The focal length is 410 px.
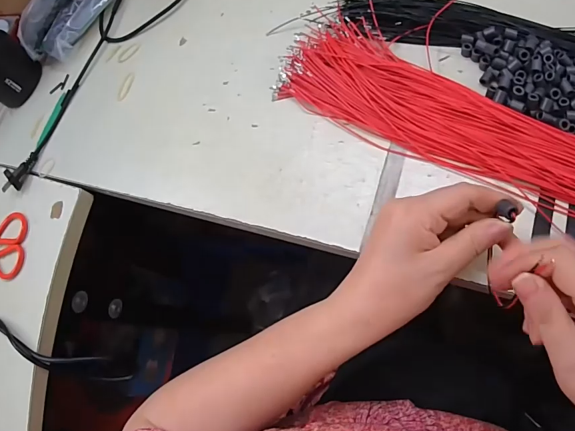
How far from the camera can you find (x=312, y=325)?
274 millimetres

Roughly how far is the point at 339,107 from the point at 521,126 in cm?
15.7

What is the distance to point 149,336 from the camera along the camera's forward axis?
2.787 feet

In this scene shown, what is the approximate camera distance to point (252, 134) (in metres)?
0.380

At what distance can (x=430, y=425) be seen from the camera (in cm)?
28.8

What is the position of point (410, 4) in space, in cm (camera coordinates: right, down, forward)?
(10.8, -21.0, 34.9)

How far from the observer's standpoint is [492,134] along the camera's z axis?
0.300m

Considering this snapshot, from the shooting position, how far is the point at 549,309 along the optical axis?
0.588 feet

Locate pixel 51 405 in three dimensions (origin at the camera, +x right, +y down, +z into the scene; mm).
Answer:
(-537, 374, 708)

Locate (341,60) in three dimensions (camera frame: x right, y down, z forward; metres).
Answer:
(0.045, -0.144, 0.358)

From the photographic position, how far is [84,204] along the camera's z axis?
43.8cm

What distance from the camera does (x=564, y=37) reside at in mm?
310

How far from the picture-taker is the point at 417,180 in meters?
0.318

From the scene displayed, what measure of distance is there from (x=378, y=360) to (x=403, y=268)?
0.544 ft

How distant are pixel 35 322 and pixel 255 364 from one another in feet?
0.989

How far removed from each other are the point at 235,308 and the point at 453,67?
832 millimetres

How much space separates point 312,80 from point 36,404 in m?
0.470
